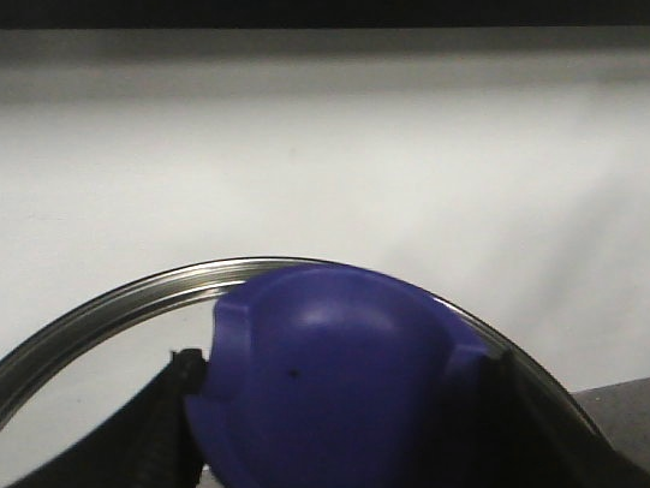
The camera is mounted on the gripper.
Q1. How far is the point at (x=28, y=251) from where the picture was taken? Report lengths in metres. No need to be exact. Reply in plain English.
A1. The camera sees the point at (x=28, y=251) at a depth of 0.30 m.

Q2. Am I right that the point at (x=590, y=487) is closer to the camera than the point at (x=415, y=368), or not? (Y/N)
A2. Y

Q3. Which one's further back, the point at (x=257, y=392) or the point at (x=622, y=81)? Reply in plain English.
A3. Ranking the point at (x=257, y=392) and the point at (x=622, y=81) by depth, the farther comes out as the point at (x=622, y=81).

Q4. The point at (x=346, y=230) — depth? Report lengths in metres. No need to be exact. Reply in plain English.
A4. The photo places the point at (x=346, y=230) at a depth of 0.35 m.

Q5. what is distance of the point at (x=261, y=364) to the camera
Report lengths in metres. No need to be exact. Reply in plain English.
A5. The camera is separated from the point at (x=261, y=364) by 0.12 m.

